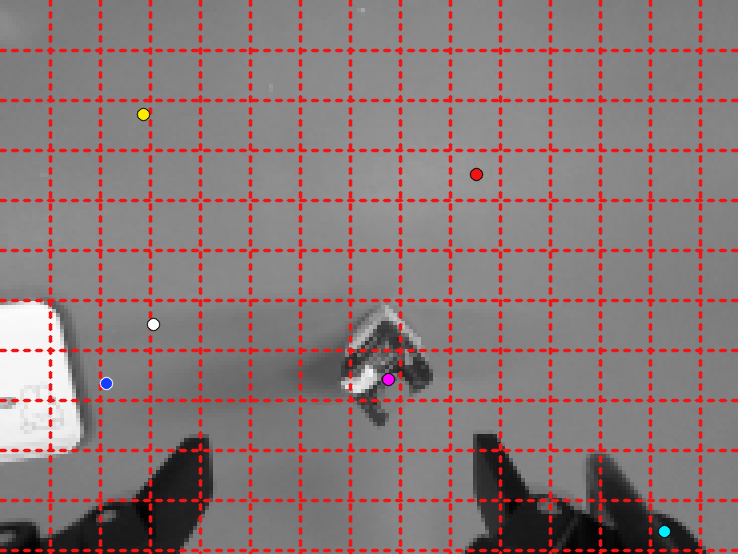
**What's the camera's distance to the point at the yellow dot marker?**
Roughly 59.3 cm

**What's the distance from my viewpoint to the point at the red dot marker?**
Roughly 60.8 cm

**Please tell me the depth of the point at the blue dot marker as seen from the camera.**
Roughly 63.2 cm

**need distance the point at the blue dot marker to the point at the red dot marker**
Roughly 59.8 cm

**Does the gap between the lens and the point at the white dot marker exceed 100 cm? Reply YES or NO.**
NO

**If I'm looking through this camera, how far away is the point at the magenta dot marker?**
Roughly 42.9 cm

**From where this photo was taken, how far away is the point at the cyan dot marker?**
Roughly 9.1 cm

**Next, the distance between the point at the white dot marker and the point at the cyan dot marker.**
Roughly 64.7 cm

